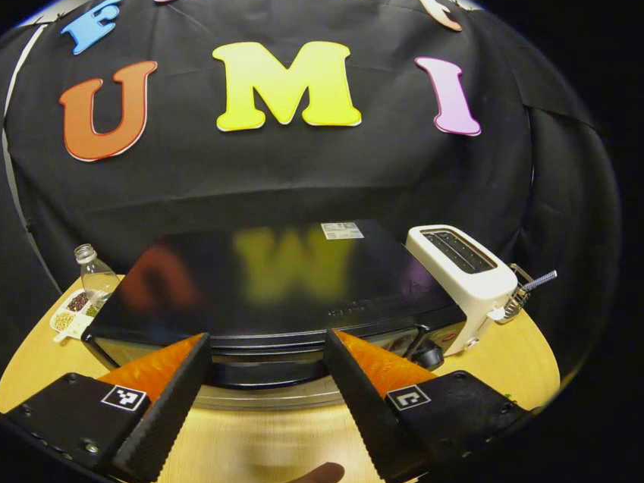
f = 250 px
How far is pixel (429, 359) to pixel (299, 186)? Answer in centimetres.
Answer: I'd say 46.8 centimetres.
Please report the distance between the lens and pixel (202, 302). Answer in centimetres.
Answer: Depth: 17.4 centimetres.
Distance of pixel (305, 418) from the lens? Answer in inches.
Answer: The camera is 8.7 inches from pixel (305, 418).
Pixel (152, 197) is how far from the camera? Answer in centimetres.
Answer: Approximately 46.7 centimetres.
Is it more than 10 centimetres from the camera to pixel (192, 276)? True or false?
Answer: True.
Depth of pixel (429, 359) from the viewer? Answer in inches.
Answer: 6.9 inches.
